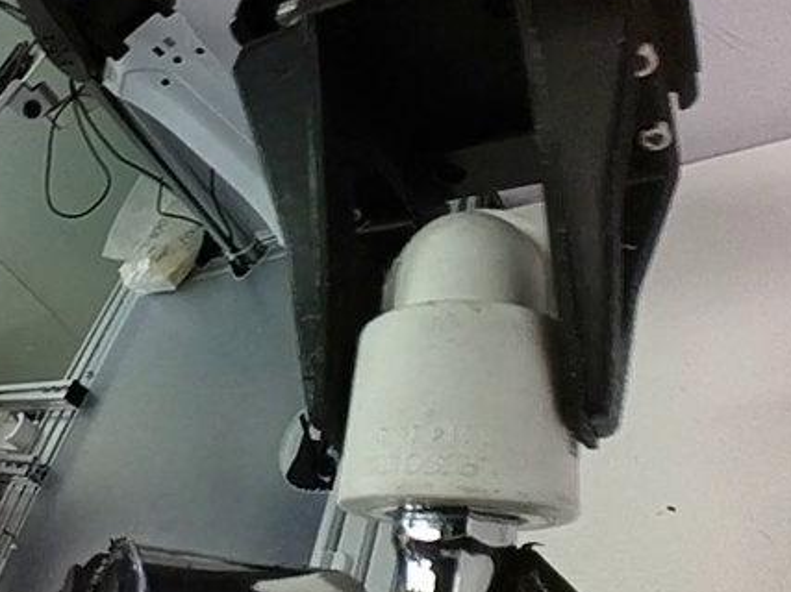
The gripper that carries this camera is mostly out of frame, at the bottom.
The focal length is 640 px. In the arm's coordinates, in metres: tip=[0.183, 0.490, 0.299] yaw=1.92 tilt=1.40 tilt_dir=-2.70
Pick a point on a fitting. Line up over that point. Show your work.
Fitting: pixel (460, 404)
Spot straight below the gripper: below the image
Offset right in the image ≈ 0.031 m
Offset up in the image ≈ 0.010 m
Image right, in the arm's axes = (cos(yaw), sin(yaw)) = (cos(1.92), sin(1.92)) = (-0.342, 0.940)
Image up, in the arm's axes = (-sin(yaw), cos(yaw)) = (-0.940, -0.342)
Move = offset right × image right + offset up × image up = 0.031 × (-0.342, 0.940) + 0.010 × (-0.940, -0.342) = (-0.020, 0.026) m
Target = tip + move = (0.183, 0.490) + (-0.020, 0.026) = (0.163, 0.516) m
Length of the move = √((-0.020)² + 0.026²) = 0.033 m
Lined up before the move (within 0.02 m)? 0.033 ≥ 0.02, so no
